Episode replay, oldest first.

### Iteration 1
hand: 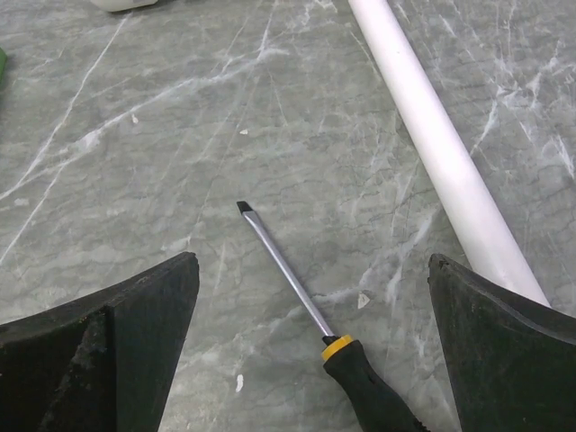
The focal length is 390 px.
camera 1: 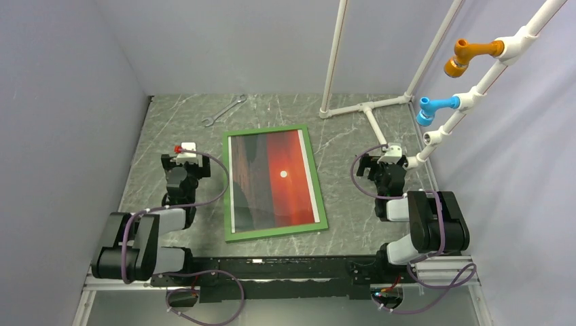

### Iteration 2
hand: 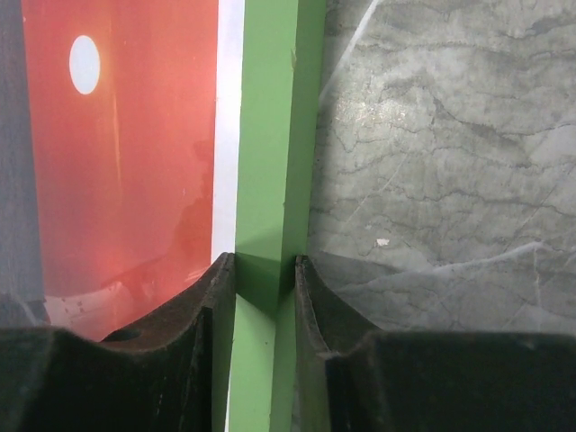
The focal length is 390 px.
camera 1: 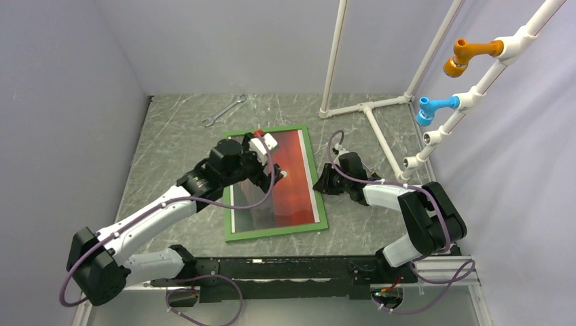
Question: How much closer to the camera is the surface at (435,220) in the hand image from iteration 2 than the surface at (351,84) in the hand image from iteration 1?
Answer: 0.144 meters

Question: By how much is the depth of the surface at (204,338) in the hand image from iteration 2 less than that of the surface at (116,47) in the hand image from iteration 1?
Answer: 0.228 meters

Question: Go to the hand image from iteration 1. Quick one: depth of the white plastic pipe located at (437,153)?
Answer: around 0.216 meters

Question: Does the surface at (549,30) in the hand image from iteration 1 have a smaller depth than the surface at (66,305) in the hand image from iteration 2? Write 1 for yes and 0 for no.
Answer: 0

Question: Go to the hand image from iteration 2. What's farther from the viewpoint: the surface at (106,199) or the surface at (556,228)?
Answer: the surface at (106,199)

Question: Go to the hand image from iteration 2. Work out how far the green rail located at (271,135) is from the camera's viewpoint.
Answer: around 0.131 meters

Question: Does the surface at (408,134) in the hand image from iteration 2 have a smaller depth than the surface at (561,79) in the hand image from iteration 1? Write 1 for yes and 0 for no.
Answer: 1

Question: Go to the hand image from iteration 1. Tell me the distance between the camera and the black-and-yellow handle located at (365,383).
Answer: around 0.171 meters

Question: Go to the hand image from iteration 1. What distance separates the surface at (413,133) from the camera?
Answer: around 0.232 meters

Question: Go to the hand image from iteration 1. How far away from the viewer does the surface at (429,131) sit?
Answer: around 0.222 meters

